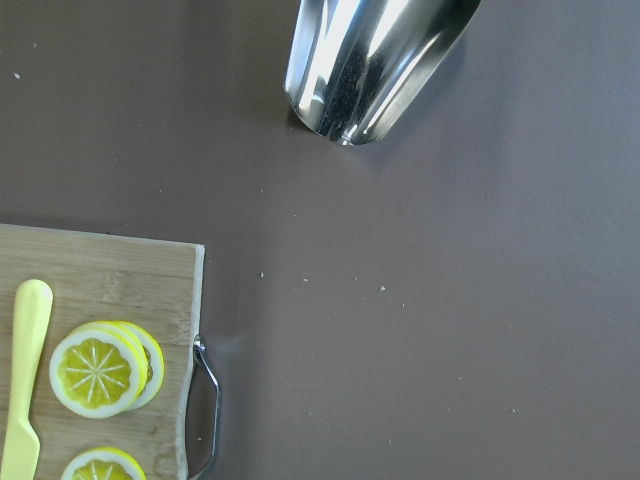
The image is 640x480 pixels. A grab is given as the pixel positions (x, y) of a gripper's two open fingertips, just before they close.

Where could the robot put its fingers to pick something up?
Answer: [[68, 313], [153, 419]]

